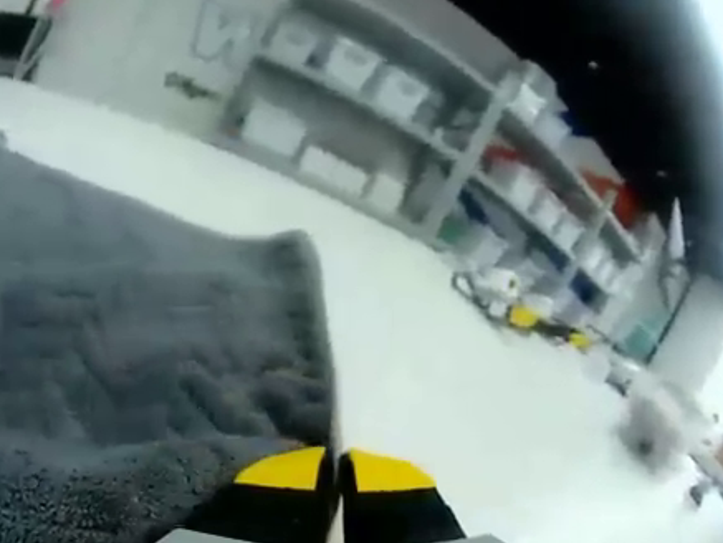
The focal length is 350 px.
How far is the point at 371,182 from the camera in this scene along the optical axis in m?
2.398

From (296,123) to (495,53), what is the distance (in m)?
1.960

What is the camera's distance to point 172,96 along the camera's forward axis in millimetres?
2082

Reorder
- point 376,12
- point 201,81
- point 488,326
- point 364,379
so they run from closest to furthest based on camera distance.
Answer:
point 364,379 < point 488,326 < point 376,12 < point 201,81

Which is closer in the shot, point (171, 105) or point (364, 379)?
point (364, 379)

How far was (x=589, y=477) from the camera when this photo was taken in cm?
25.7

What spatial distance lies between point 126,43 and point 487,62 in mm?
2908

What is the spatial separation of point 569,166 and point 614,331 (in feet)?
9.054

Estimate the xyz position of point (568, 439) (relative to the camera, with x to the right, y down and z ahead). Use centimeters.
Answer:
(23.7, 18.1, 31.2)

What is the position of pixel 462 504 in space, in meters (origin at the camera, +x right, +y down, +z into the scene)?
(0.059, 0.127, 0.159)

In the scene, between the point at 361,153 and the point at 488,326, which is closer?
the point at 488,326

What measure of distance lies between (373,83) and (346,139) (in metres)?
0.684

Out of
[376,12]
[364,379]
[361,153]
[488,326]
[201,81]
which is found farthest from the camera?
[361,153]

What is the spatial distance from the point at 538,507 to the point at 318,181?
2246 millimetres

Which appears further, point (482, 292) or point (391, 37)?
point (391, 37)

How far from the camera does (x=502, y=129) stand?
2.624 metres

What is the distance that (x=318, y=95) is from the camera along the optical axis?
2.364m

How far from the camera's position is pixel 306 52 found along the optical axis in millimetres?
1824

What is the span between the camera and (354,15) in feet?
6.067

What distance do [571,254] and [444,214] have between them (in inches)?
58.88

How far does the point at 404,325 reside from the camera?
35.6cm

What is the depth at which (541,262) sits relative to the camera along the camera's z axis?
347.9 cm

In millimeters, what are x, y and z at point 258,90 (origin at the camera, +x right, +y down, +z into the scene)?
(-708, -1326, 2236)
